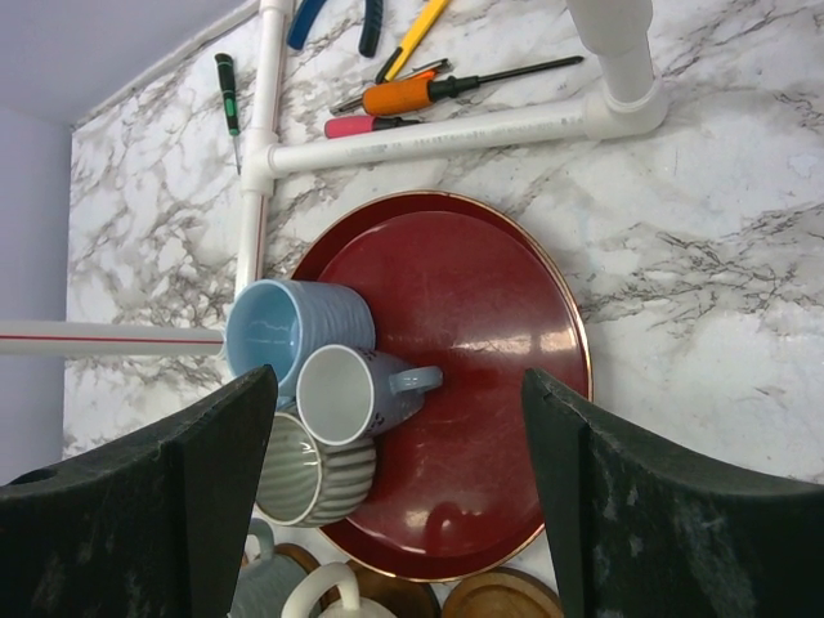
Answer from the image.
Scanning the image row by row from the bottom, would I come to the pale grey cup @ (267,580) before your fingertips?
yes
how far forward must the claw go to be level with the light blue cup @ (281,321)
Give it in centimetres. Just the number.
21.1
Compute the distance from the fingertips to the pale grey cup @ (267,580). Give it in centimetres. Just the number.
36.5
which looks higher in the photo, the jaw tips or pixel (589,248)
pixel (589,248)
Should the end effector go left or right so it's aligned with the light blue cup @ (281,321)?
left
